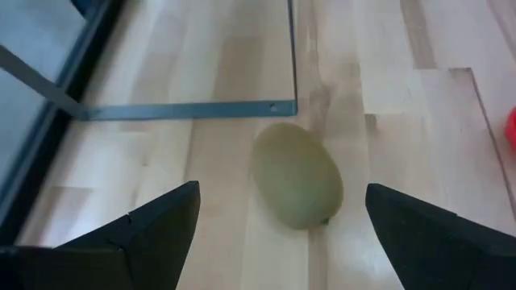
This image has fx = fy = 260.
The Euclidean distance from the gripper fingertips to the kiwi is 0.047 metres.
